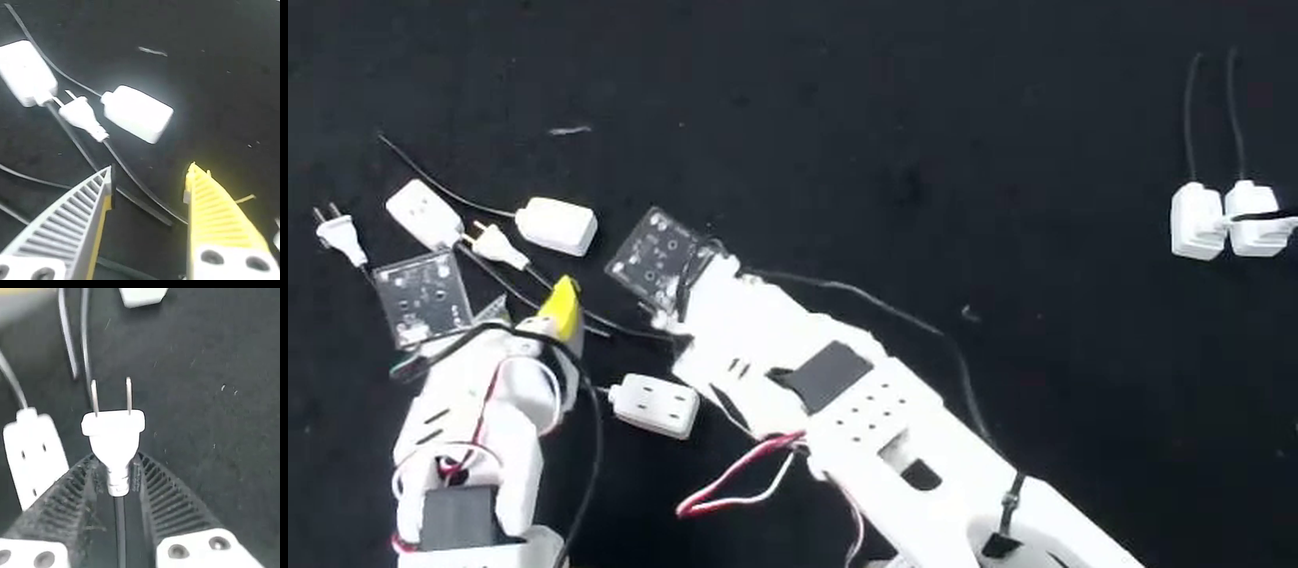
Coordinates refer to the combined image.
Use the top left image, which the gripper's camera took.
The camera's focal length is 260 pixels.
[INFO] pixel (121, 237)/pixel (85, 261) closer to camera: pixel (85, 261)
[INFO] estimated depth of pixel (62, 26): 26.5 centimeters
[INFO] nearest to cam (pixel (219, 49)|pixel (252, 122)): pixel (252, 122)
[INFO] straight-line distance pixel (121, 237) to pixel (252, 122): 16.4 centimeters
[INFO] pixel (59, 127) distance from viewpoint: 20.8 centimeters
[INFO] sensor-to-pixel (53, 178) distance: 18.7 centimeters
